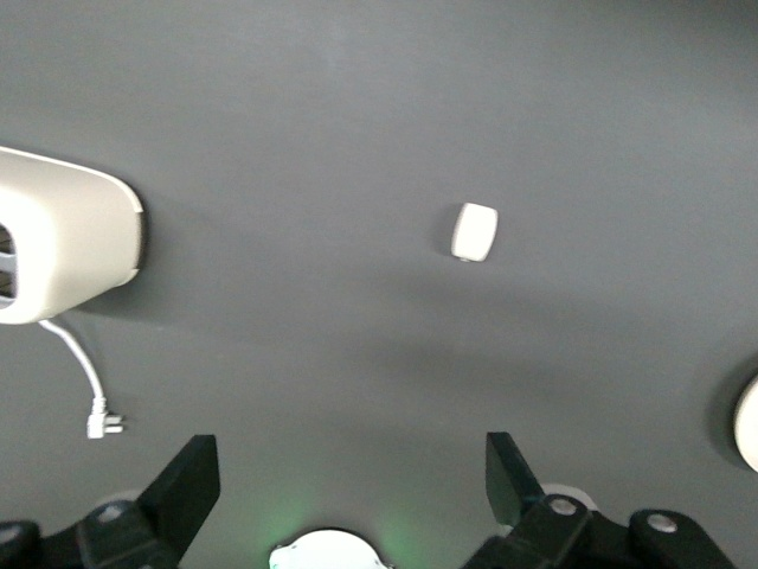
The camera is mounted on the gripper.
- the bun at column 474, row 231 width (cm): 4.6
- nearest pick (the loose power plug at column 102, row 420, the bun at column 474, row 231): bun
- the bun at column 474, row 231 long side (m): 0.064
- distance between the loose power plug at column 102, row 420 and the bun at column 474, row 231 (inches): 21.9
